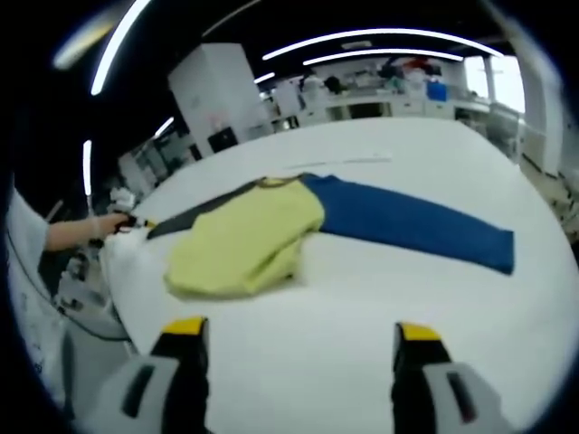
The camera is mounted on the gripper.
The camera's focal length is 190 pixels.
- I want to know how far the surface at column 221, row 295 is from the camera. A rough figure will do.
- about 10 inches
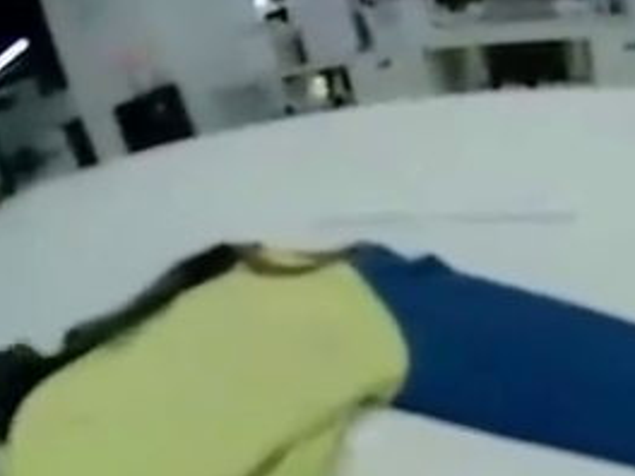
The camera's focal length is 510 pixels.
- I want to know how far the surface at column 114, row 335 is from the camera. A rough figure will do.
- about 17 inches
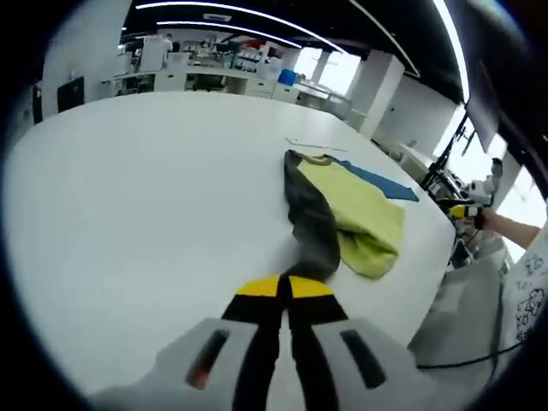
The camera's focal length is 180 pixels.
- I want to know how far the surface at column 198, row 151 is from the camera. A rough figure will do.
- about 15 inches
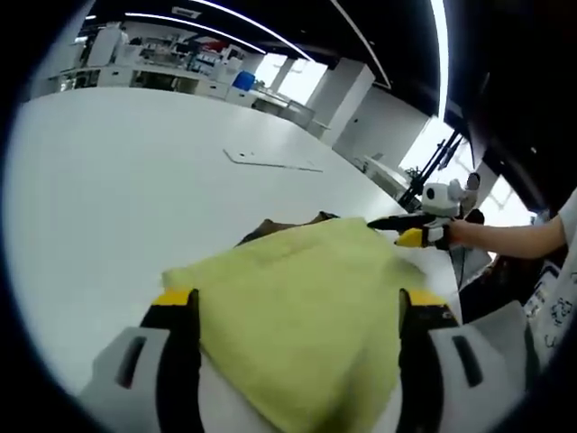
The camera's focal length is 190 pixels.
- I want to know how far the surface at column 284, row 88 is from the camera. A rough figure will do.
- about 213 inches
